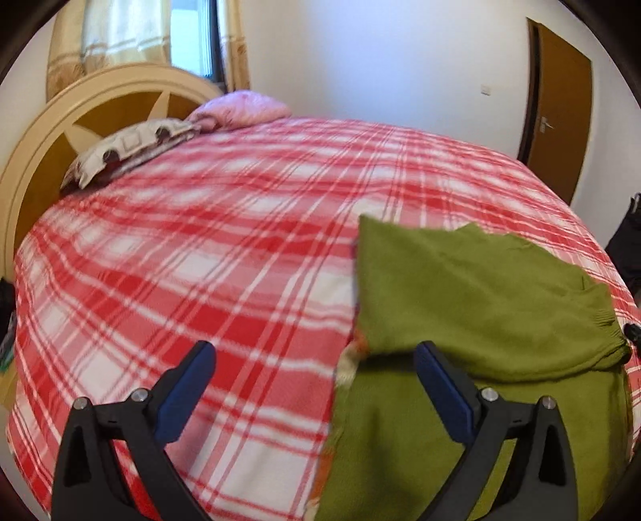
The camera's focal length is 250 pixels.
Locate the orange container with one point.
I can't see the orange container here.
Find the distance between the pink cushion and the camera. (Unit: cm) No need to be exact.
105 centimeters, roughly.
